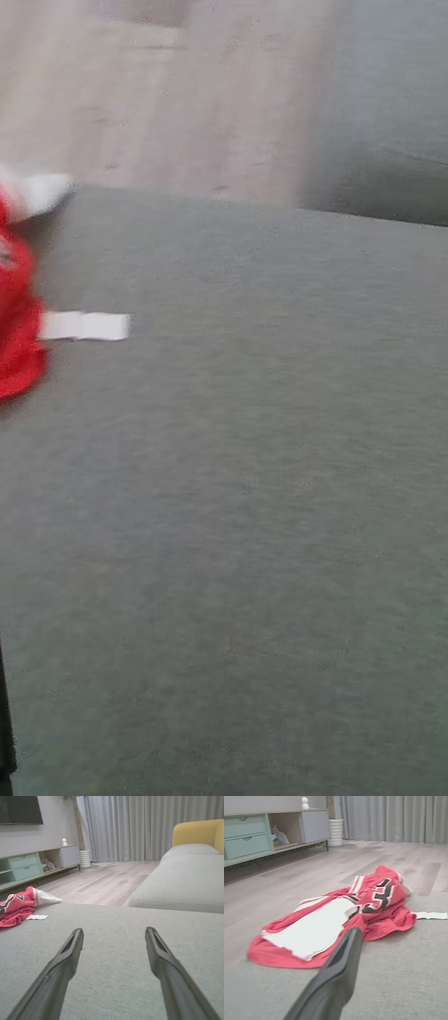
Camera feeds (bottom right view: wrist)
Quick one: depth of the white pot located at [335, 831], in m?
3.378
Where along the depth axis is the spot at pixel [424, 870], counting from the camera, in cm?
204.9
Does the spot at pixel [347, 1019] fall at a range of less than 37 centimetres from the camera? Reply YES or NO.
YES
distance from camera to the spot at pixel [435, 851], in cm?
284.6
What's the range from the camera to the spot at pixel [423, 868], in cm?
211.6
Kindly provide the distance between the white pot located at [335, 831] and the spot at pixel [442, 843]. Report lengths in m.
1.631
